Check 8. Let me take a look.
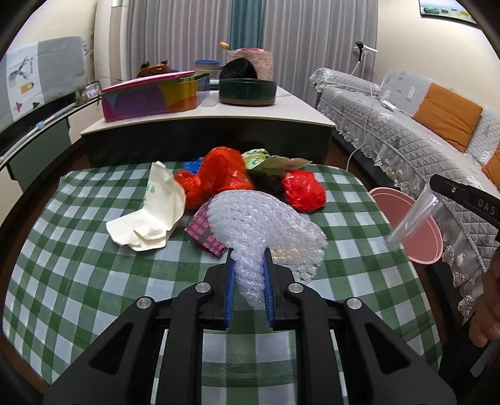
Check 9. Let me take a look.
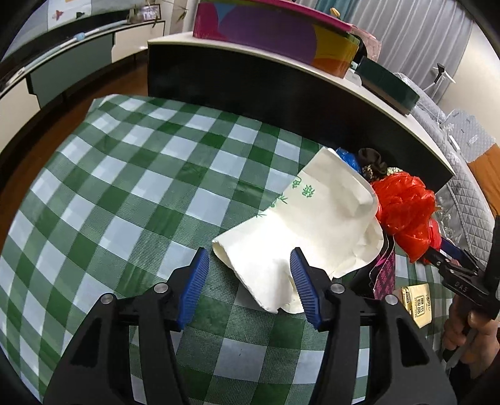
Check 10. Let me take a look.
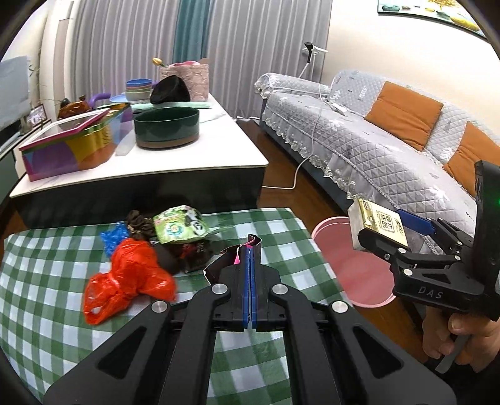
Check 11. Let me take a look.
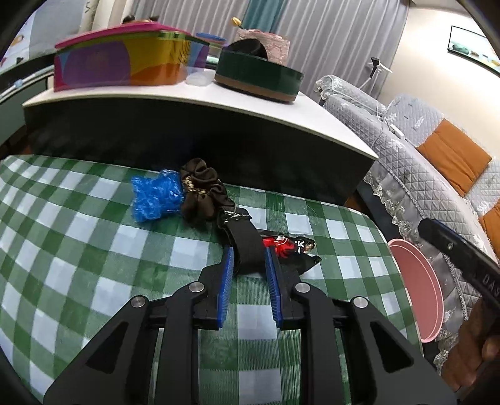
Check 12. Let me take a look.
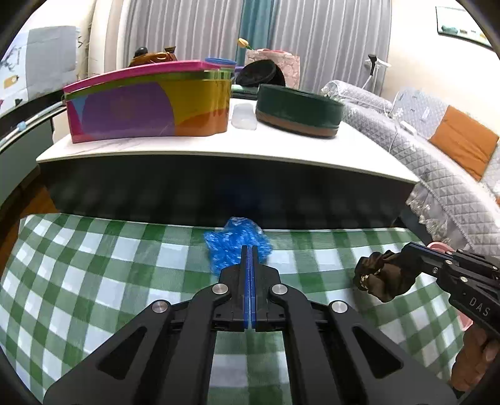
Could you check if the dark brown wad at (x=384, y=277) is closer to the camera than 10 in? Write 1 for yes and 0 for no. 1
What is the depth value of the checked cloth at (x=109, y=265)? Approximately 6.4 in
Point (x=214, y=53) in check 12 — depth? Approximately 56.9 in
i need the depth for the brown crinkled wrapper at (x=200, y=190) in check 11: Approximately 6.9 in
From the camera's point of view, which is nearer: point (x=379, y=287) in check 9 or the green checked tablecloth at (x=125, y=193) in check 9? Point (x=379, y=287) in check 9
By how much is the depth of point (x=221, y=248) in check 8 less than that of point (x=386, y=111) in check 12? 42.9 in
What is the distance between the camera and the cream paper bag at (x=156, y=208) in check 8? Approximately 10.2 in
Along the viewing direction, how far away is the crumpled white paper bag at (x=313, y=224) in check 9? Approximately 6.3 in
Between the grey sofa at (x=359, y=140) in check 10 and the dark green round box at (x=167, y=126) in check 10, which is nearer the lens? The dark green round box
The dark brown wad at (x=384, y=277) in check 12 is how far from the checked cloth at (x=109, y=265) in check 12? Approximately 11.2 in
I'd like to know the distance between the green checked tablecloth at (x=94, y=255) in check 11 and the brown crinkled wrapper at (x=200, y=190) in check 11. Approximately 4.8 in
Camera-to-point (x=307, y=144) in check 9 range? Approximately 10.1 in
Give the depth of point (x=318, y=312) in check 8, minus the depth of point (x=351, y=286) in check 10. -16.8 in
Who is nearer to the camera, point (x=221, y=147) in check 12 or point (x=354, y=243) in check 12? Point (x=221, y=147) in check 12
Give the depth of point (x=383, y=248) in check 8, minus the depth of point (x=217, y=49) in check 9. 1.9 in
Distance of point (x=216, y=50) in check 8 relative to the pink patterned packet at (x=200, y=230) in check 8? Approximately 85.1 in
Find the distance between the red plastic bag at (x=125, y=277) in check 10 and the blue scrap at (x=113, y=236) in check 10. Approximately 4.2 in
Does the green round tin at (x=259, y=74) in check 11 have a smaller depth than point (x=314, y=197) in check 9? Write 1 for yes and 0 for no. 0
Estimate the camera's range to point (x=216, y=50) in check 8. Approximately 61.3 in
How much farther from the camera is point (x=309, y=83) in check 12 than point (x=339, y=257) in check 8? 58.1 in
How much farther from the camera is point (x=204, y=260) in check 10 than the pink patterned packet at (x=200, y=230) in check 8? 1.5 in
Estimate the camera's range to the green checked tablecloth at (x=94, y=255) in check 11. Approximately 4.9 in
